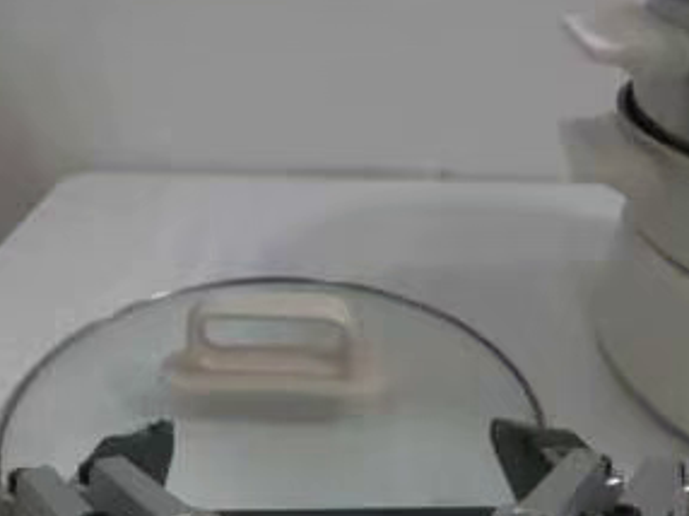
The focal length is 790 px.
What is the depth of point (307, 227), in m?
0.643
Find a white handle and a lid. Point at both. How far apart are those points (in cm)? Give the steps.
White handle: at (620, 37), depth ≈ 36.4 cm
Lid: at (331, 389), depth ≈ 40.0 cm
Difference across the image ≈ 21.4 cm
Depth difference = 40.0 - 36.4 = 3.6 cm
Distance = √(difference across the image² + depth difference²) = √(21.4² + 3.6²) = 21.7 cm
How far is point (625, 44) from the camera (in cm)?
36.0
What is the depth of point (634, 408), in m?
0.430
